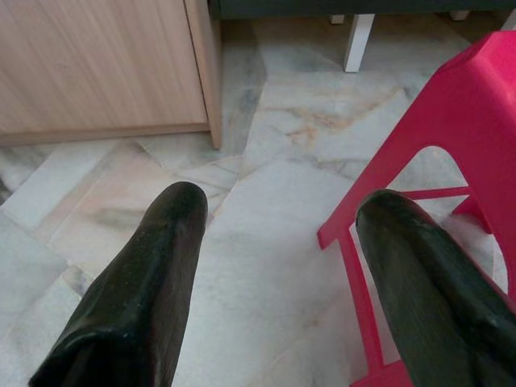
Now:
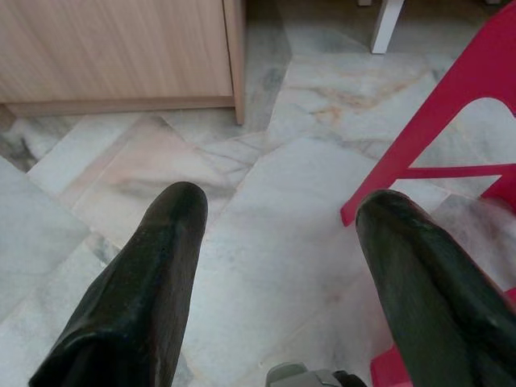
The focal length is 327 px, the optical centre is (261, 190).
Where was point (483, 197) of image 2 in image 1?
[454, 214]
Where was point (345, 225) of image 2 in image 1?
[322, 248]
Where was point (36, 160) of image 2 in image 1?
[10, 192]
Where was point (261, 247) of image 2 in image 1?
[240, 274]
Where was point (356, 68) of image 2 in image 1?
[330, 87]
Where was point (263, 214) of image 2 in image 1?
[241, 239]
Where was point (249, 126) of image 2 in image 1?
[226, 150]
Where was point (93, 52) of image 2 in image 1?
[63, 86]
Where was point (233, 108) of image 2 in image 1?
[209, 132]
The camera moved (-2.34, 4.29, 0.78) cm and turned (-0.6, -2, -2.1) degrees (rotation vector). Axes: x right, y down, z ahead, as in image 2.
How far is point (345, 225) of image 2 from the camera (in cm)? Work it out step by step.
Match in image 1: (322, 248)
Lens distortion: small
Corrected for the turn = (322, 248) rotated by (0.6, 2, 2.1) degrees = (332, 247)
Shift in y = 247 - 225 = 22 px
Pixels from centre = 247 - 190 = 57 px
Depth = (focal length * move down - pixels from centre * move ahead) / shift = (327 * 4.29 - 57 * 0.78) / 22 = (1402.83 - 44.46) / 22 = 1358.37 / 22 = 61.7 cm
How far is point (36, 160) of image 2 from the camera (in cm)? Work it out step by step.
Match in image 1: (10, 192)
Lens distortion: small
Corrected for the turn = (10, 192) rotated by (0.6, 2, 2.1) degrees = (28, 180)
Shift in y = 180 - 160 = 20 px
Pixels from centre = 180 - 190 = -10 px
Depth = (focal length * move down - pixels from centre * move ahead) / shift = (327 * 4.29 - (-10) * 0.78) / 20 = (1402.83 - (-7.8)) / 20 = 1410.63 / 20 = 70.5 cm
